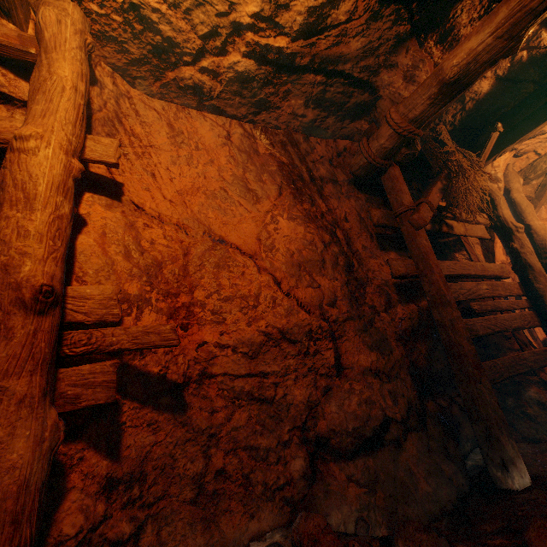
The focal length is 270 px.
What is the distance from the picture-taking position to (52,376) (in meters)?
1.42

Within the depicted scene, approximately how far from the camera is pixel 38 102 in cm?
186

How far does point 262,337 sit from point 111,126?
2.65 metres

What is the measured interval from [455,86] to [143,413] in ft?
13.3

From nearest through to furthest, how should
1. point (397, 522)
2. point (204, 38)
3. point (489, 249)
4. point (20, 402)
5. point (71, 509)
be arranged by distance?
point (20, 402)
point (71, 509)
point (397, 522)
point (204, 38)
point (489, 249)

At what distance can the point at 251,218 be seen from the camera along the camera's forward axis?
3.23 meters

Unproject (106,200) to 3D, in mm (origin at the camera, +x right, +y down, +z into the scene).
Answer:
(-1452, -635, 2377)

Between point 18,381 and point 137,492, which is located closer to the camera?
point 18,381

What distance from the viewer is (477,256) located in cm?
433

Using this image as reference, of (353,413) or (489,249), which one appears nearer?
(353,413)

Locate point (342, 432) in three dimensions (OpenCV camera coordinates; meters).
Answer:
(0.66, 1.52, 2.61)

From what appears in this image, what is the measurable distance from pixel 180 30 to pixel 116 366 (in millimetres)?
3079

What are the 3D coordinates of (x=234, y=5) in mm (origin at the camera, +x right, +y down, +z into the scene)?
(-354, -2442, 2492)

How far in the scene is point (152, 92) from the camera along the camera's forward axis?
3139 millimetres

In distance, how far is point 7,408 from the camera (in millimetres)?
1217

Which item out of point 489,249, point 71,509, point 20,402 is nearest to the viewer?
point 20,402

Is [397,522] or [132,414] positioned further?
[397,522]

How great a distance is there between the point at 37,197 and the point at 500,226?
6.15 metres

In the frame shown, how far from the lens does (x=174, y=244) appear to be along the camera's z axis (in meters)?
2.65

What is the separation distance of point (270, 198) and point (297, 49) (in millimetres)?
1562

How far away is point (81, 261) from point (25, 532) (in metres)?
1.51

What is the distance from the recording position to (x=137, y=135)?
2979 mm

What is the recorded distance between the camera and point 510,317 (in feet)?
12.8
